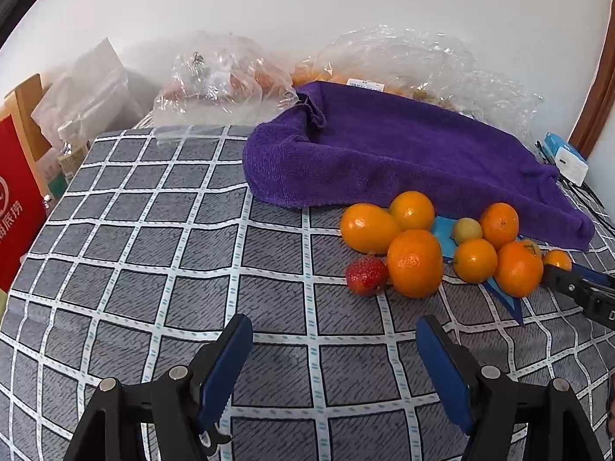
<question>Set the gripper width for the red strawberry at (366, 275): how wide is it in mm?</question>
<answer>24</answer>
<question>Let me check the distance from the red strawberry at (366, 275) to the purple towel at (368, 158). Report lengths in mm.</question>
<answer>89</answer>
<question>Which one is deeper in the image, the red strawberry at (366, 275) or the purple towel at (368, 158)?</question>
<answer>purple towel</answer>
